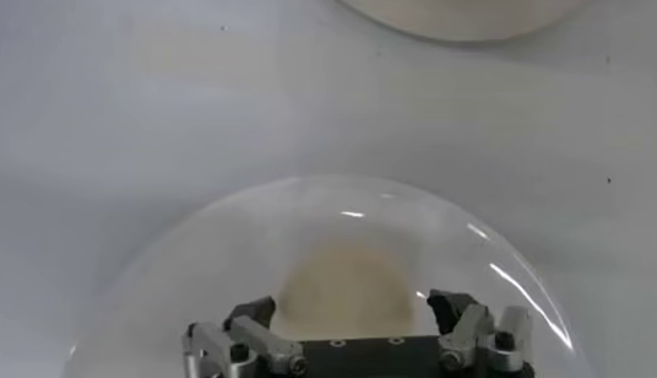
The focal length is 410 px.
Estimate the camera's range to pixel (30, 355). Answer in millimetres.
232 mm

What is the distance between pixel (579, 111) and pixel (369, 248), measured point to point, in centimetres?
19 cm

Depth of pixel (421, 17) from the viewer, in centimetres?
29 cm

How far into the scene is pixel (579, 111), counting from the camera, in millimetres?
298 mm

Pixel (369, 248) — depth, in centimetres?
25 cm

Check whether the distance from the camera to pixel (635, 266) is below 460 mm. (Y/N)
Y

